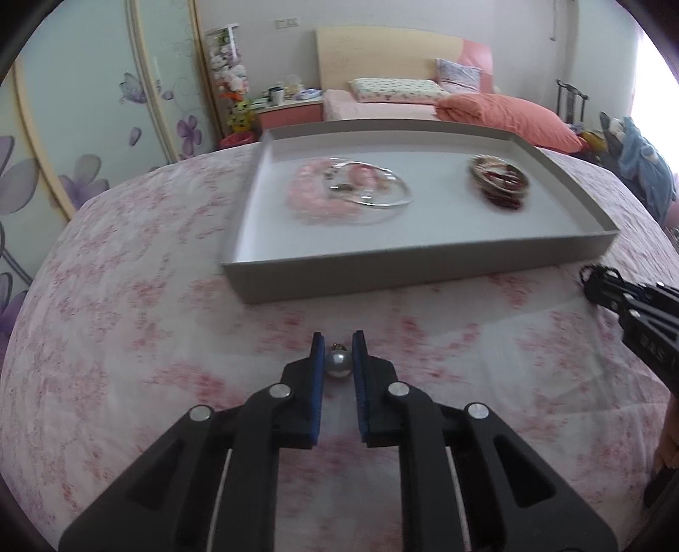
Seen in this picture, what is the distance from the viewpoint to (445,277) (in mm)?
146

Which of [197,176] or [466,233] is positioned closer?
[466,233]

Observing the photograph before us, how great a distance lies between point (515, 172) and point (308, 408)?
0.926 feet

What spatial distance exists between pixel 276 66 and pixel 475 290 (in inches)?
85.64

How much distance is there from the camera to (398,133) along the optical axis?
26.5cm

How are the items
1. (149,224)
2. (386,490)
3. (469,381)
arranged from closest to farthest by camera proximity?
(386,490) < (469,381) < (149,224)

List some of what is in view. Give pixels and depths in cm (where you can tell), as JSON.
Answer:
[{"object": "pink nightstand", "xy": [291, 113], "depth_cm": 152.7}, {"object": "grey pearl earring", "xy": [338, 364], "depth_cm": 11.6}, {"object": "grey tray", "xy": [418, 270], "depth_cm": 13.7}, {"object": "orange duvet", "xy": [501, 115], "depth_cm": 80.7}, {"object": "silver bangle", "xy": [365, 191]}, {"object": "pink floral cloth", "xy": [140, 331], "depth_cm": 13.7}]

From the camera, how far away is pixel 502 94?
5.470 ft

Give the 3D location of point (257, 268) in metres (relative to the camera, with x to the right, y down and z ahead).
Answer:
(-0.040, -0.004, 0.123)

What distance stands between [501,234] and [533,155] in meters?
0.18

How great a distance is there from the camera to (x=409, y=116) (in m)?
1.20

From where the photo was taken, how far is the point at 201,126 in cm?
147.7

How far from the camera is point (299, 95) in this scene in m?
1.52

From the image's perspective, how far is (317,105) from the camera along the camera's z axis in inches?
59.11

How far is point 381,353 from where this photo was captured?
0.13 meters

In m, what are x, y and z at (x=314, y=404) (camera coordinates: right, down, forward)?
(-0.007, 0.038, 0.071)

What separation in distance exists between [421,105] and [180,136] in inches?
59.86

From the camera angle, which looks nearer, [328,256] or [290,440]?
[290,440]
